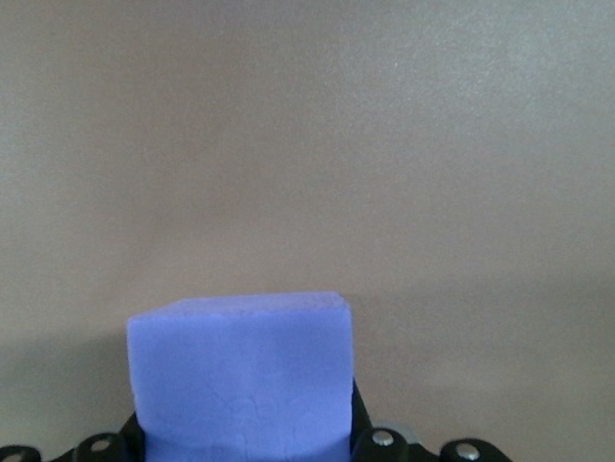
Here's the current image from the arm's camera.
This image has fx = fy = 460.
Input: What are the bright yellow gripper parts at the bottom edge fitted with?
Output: The gripper parts are black, with round metal fasteners.
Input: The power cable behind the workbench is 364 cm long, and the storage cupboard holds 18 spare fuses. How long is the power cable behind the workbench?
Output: The power cable is 364 cm long.
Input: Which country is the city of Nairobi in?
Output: Nairobi is in Kenya.
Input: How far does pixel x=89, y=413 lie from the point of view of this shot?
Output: Roughly 19 cm.
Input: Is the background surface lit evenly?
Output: No, it has a brighter sheen towards the upper right and soft shadows lower down.
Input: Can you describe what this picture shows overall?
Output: A bluish-purple block with a slightly cracked face sits at the bottom of the view, in front of black gripper parts with round metal fasteners. Behind it is a plain, greyish-beige surface with soft shadows and a faint sheen.
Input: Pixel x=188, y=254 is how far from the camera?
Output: Roughly 19 cm.
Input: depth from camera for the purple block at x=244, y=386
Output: Roughly 11 cm.
